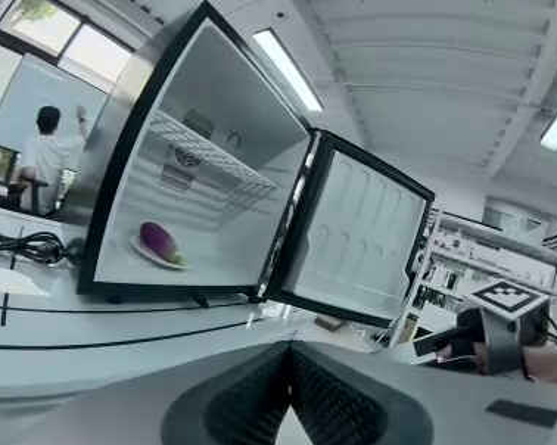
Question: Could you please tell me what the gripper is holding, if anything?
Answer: The gripper isn't holding anything.

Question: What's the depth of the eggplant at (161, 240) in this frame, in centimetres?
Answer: 42.8

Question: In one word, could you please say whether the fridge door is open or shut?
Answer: Open

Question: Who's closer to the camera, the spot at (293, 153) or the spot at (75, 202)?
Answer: spot at (75, 202)

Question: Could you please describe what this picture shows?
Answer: A wide-angle view from a gripper shows a small open fridge with a purple eggplant-like item on a white plate inside, in a bright white room where a person stands or sits near a board by the windows.

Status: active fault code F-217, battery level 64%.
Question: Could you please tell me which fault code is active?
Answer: The active fault code is F-217.

